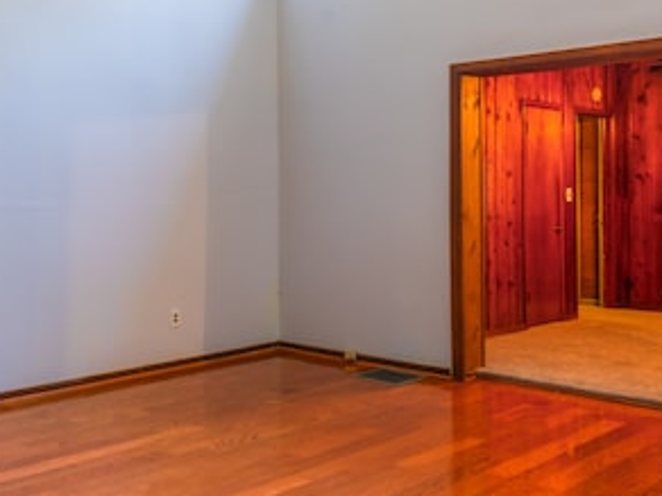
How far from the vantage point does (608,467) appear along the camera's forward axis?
148 inches

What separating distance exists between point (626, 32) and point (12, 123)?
350 centimetres

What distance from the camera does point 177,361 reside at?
18.4 ft

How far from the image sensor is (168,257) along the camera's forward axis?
5539 millimetres

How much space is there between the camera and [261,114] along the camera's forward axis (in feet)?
20.1

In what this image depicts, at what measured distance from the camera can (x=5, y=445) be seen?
4.01 metres

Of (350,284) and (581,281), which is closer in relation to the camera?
(350,284)

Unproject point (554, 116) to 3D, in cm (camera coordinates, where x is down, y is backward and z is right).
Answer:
(-120, -752, 202)

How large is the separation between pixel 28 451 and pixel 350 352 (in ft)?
8.39

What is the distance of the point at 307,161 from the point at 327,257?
2.37ft

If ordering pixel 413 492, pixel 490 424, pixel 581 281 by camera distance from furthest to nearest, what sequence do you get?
pixel 581 281, pixel 490 424, pixel 413 492

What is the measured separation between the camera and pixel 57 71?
4855mm

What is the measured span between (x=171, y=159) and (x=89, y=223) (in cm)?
76

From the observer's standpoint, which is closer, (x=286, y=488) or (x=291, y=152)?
(x=286, y=488)

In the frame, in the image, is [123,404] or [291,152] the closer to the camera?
[123,404]

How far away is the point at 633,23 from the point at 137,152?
309cm

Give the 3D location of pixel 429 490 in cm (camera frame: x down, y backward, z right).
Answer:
(97, -347, 39)

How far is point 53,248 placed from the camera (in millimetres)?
4900

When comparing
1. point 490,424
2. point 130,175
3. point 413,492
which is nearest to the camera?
point 413,492

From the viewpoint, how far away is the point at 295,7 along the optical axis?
6.09 metres

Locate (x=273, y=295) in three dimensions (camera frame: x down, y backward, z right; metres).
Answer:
(0.35, -6.30, -0.44)

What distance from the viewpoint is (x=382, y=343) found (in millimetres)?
5778

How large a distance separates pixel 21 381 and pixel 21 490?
149 cm
